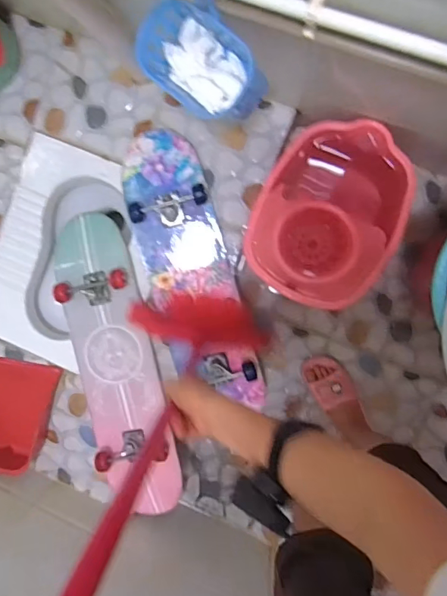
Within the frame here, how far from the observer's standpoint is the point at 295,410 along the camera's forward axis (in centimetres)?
128.2

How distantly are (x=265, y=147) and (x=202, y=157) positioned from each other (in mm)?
152

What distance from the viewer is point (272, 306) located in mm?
1237

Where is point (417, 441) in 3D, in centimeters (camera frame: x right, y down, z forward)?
(50.4, 37.5, 125.5)

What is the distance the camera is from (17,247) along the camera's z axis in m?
1.17

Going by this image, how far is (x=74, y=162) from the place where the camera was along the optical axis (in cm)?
113.5

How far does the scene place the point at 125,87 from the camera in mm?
1126

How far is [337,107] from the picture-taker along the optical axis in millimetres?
1056

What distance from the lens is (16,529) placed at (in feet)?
3.61

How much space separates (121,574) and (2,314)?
76.7 cm

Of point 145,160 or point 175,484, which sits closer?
point 145,160

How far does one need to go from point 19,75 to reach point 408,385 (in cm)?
126.4

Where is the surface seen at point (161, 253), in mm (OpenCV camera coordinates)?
(-149, -106, 1094)

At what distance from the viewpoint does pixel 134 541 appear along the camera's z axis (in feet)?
4.34

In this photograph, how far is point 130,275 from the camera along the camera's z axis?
3.694 ft

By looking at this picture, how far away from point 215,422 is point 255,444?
0.199ft

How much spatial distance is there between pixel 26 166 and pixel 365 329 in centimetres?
96.8

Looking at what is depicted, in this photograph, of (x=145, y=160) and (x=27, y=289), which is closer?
(x=145, y=160)

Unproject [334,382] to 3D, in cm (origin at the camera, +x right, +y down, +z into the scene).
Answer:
(28.0, 21.3, 120.5)

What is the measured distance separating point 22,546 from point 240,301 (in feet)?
2.58
